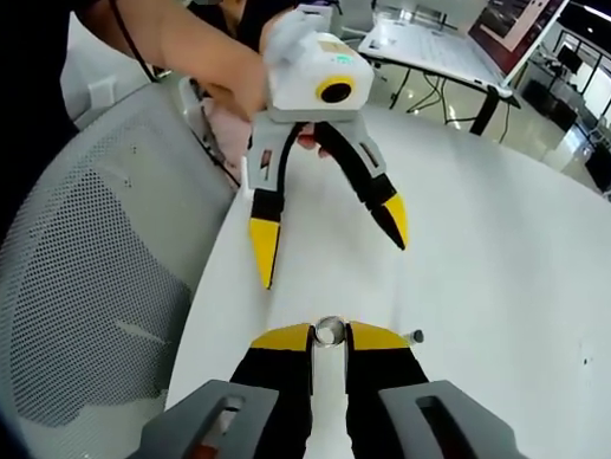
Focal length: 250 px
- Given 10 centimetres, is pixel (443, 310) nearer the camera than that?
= no
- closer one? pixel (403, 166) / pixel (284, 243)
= pixel (284, 243)
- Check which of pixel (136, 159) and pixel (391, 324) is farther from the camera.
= pixel (391, 324)
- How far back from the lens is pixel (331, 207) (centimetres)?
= 30.3
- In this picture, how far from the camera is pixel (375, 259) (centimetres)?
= 26.6
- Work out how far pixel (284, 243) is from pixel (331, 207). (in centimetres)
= 7.5
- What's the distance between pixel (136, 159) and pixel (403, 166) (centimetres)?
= 35.0
